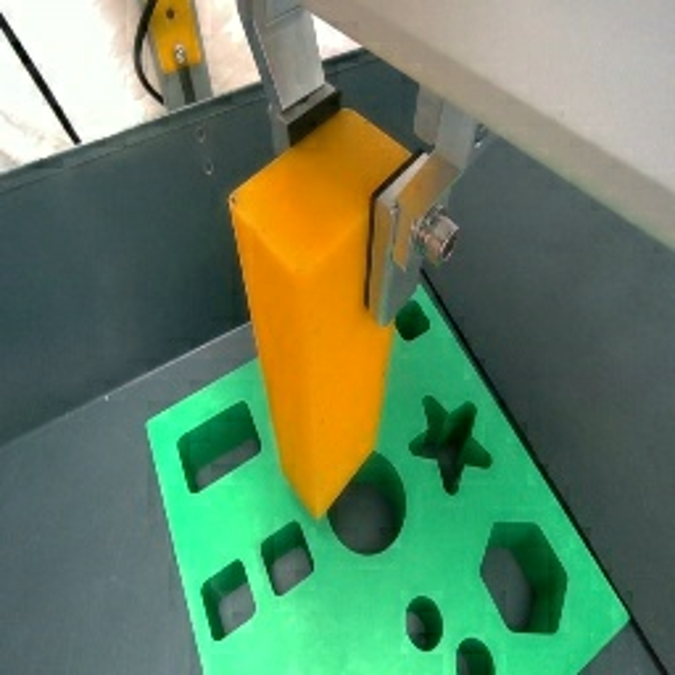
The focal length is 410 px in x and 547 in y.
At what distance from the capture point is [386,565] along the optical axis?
0.831 ft

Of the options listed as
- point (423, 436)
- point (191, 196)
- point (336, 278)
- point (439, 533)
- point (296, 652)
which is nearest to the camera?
point (336, 278)

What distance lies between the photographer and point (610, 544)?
0.954 ft

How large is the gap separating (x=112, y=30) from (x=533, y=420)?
1.378ft

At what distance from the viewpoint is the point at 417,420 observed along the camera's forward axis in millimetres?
295

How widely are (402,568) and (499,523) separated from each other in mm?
70

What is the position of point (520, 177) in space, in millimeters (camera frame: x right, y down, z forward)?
(163, -102, 349)

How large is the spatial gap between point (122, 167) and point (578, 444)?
1.207 ft

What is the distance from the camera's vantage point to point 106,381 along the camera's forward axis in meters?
0.35

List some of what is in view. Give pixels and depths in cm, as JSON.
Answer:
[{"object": "block", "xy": [312, 330], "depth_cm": 13.5}, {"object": "board", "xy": [344, 626], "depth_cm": 23.9}]

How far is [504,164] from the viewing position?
1.175 feet

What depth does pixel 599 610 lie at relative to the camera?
243mm

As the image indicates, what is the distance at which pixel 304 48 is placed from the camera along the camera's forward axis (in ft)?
0.42

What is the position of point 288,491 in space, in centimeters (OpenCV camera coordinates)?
(-2.7, 7.7, 27.3)

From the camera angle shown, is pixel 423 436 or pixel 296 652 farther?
pixel 423 436

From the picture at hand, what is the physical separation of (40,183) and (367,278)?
0.825 feet

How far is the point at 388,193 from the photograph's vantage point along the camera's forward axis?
119 mm
